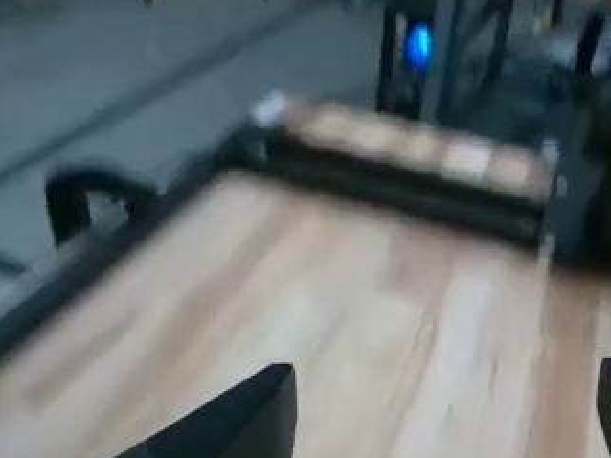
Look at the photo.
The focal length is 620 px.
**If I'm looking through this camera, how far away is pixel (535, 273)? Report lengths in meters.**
Around 0.500 m.

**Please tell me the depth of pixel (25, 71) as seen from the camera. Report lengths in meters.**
Around 2.842 m.

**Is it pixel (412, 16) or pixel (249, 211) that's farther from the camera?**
Pixel (412, 16).

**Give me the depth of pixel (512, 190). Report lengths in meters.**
Around 0.581 m.

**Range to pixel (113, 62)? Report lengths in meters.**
Around 2.987 m.

